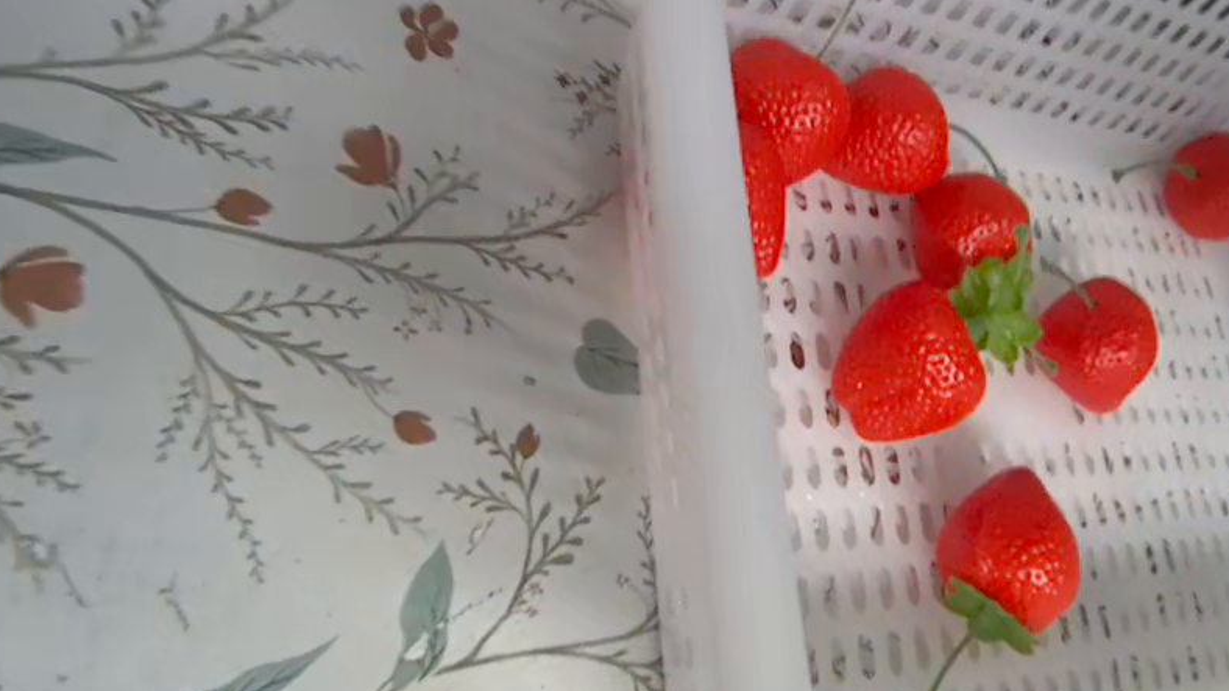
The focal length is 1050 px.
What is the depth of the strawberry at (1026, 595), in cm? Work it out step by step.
Physical size ≈ 3.4 cm
Edges: (943, 589), (1075, 600)
Size in the image = √((1075 − 943)² + (600 − 589)²) = 132 px
Depth = focal length × physical size ÷ size in the image = 1050 × 3.4 ÷ 132 = 27.0 cm
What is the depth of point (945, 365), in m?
0.284
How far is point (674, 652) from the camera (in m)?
0.240
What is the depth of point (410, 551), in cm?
23.5
